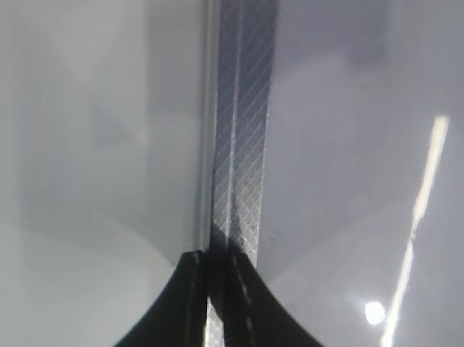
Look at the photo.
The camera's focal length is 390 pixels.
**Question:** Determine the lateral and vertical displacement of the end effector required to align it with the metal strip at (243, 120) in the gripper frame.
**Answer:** Right by 0.008 meters, up by 0.049 meters.

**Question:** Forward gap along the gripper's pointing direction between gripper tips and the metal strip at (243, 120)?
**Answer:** Approx. 0.022 meters.

